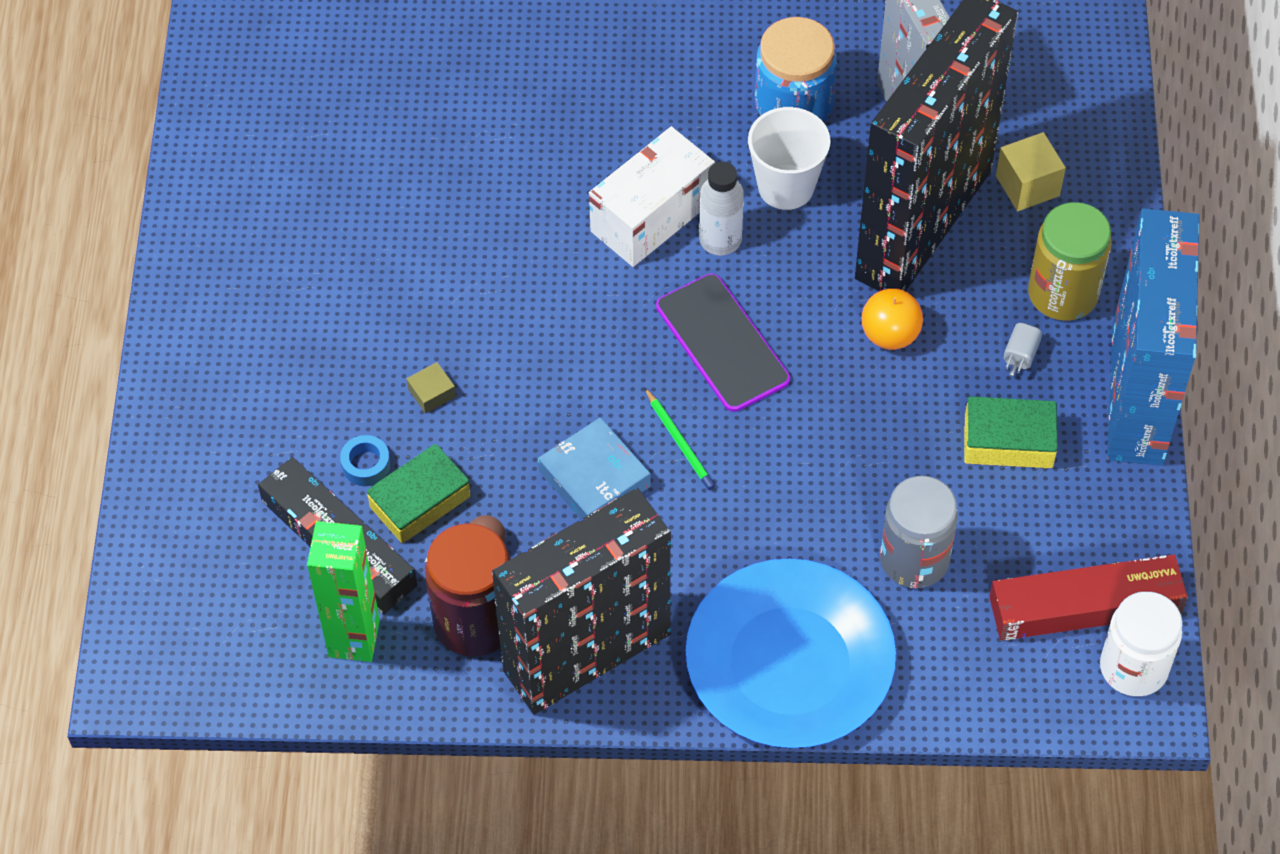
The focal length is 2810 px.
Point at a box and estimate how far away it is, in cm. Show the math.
Location: (343, 591)
Opposite edges: (315, 596), (372, 586)
Apparent size = sqrt((372 - 315)^2 + (596 - 586)^2) = 58 px
Real size: about 5.7 cm
Distance = focal length * real size / apparent size = 2810 * 5.7 / 58 = 276.2 cm
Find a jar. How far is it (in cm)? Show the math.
Location: (1070, 261)
Opposite edges: (1056, 318), (1083, 203)
Apparent size = sqrt((1083 - 1056)^2 + (318 - 203)^2) = 118 px
Real size: about 12.9 cm
Distance = focal length * real size / apparent size = 2810 * 12.9 / 118 = 307.2 cm
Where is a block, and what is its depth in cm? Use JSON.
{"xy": [431, 387], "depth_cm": 288.9}
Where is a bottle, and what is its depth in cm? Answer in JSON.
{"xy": [721, 210], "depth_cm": 292.6}
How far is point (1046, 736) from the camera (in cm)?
270.7
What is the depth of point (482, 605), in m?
2.661
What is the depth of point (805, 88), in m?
3.007
